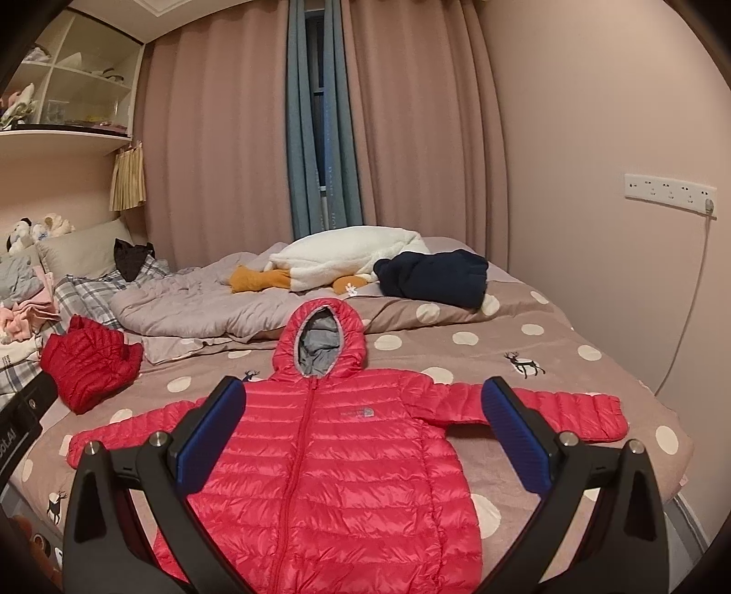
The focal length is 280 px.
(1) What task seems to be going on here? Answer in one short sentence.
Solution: A red hooded jacket is laid out flat, seemingly to be folded.
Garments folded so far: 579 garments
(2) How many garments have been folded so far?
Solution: 579 garments
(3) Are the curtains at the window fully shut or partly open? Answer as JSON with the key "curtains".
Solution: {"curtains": "partly open"}
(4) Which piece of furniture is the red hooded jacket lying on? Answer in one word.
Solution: Bed
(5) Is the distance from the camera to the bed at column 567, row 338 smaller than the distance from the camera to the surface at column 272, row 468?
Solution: no
